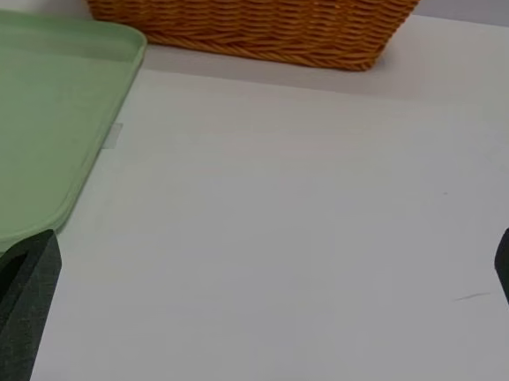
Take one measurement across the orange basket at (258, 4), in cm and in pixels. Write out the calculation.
Physical size ~ 23.7 cm
Opposite edges: (91, 11), (412, 11)
Size in pixels = 412 - 91 = 321 px
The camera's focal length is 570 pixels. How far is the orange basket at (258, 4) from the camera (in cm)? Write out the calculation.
Distance from the camera = focal length * physical size / size in pixels = 570 * 23.7 / 321 = 42.1 cm
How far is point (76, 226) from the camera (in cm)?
28.2
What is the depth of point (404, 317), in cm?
25.8
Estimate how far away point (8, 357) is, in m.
0.090
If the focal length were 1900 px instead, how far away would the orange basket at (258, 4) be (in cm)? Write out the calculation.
Distance from the camera = focal length * physical size / size in pixels = 1900 * 23.7 / 321 = 140.3 cm
